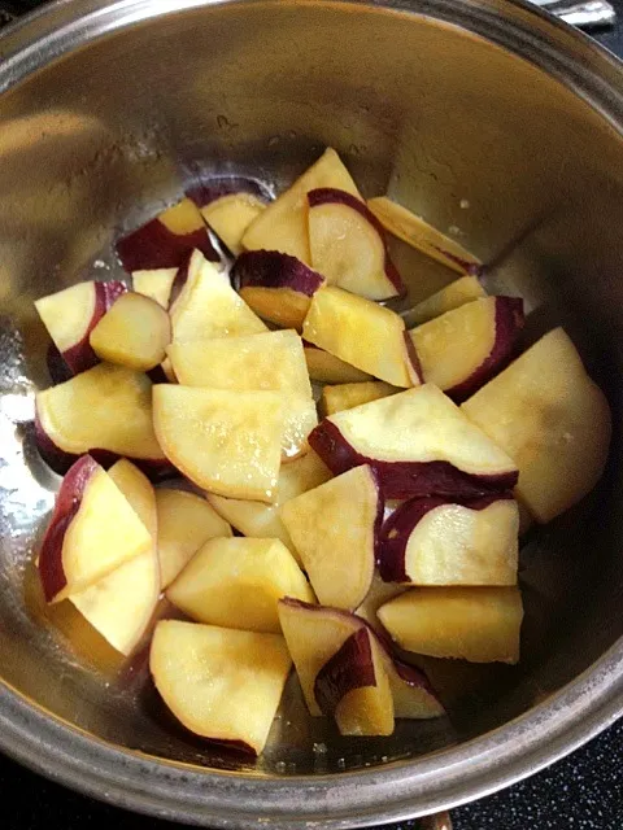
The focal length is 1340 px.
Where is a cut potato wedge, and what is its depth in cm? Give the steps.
Position in the image: (415, 446)
Opposite edges: (317, 428), (514, 467)
Span in pixels = sqrt((514 - 317)^2 + (467 - 428)^2) = 201 px
True span: about 5.2 cm
Depth = focal length * true span / span in pixels = 1340 * 5.2 / 201 = 34.7 cm
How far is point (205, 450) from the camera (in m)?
0.348
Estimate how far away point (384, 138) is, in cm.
39.7
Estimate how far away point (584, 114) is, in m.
0.346
